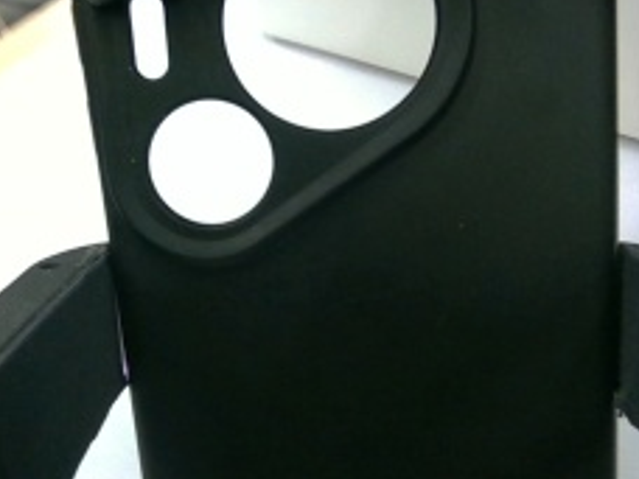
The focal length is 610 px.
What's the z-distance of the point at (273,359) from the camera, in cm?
8.6 cm

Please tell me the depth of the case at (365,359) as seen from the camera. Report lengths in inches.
3.4 in

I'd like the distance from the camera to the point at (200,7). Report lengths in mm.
84 mm

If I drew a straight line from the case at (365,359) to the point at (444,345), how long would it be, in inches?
0.4 in

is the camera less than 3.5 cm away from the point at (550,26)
no

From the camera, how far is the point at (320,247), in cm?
8.6 cm

